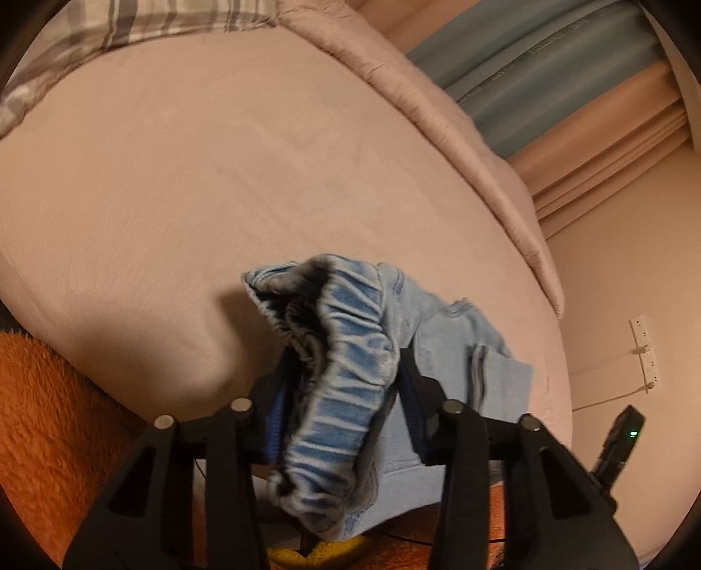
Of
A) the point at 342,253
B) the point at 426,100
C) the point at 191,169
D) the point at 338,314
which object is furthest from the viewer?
the point at 426,100

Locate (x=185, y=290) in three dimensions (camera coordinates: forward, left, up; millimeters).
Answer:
(130, 92, -1)

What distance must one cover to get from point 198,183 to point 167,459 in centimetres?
17.4

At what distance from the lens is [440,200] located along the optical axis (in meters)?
0.45

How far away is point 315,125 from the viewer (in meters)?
0.29

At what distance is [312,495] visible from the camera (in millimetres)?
73

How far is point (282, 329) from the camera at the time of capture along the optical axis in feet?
0.38

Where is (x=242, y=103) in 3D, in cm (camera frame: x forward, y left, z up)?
(22.5, 11.8, 20.2)

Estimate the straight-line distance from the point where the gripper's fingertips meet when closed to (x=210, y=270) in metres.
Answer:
0.10

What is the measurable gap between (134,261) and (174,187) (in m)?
0.06

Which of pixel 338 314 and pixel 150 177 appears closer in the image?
pixel 338 314

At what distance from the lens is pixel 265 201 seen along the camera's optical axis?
7.61 inches

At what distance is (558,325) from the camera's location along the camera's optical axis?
0.87 meters

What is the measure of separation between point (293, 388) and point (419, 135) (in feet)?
2.23

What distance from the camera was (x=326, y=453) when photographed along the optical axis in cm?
8.1

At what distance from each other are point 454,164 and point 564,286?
128.7 cm

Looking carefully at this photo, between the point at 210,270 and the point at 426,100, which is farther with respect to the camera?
the point at 426,100

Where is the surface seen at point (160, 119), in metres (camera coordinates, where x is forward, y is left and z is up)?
(0.151, 0.162, 0.144)

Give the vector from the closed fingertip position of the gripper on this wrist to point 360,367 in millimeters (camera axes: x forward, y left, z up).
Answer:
(-38, -3, 8)

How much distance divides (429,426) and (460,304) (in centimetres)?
25.2

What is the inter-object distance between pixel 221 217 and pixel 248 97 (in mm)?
189

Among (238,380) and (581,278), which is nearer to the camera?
(238,380)

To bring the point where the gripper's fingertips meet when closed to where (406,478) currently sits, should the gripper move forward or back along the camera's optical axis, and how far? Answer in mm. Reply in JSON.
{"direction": "forward", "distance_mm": 29}

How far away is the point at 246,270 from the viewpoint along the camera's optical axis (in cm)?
16.1

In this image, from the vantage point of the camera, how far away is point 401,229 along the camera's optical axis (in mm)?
307

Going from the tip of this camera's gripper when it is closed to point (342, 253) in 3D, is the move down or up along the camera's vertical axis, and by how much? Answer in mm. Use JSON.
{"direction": "up", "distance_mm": 64}

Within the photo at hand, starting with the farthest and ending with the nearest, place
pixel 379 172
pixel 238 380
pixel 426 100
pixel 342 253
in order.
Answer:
pixel 426 100 > pixel 379 172 > pixel 342 253 > pixel 238 380
